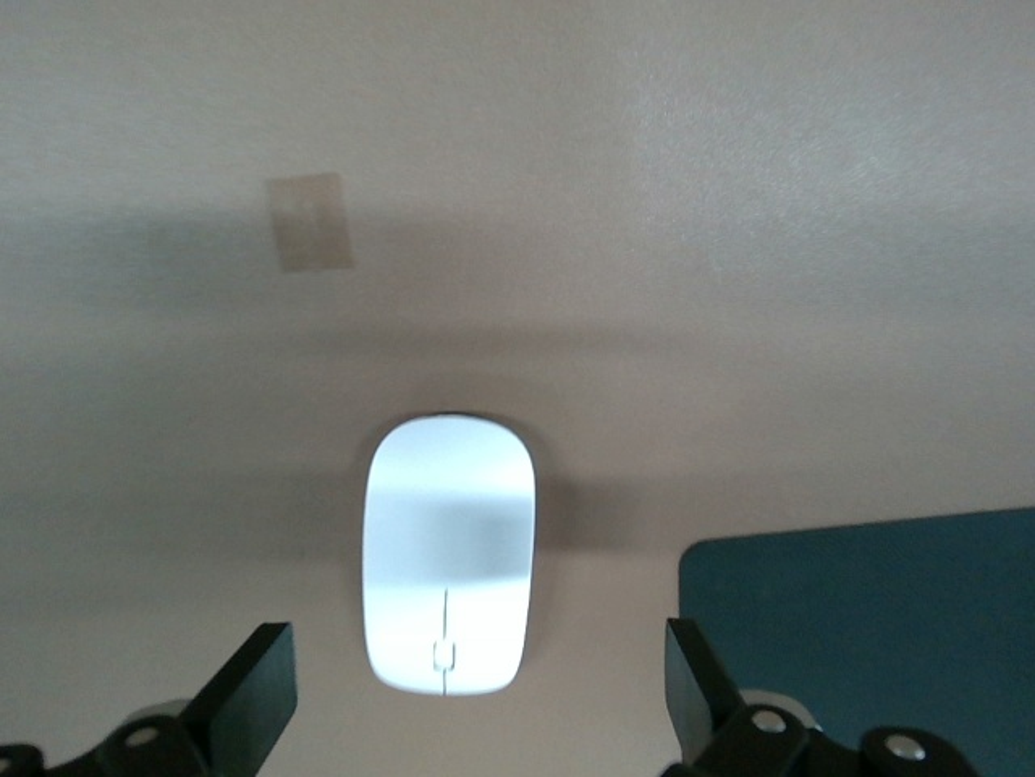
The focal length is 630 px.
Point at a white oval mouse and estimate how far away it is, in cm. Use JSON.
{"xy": [450, 484], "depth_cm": 21.6}
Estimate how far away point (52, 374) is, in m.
0.21
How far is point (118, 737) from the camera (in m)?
0.10
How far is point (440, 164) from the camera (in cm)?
19.8
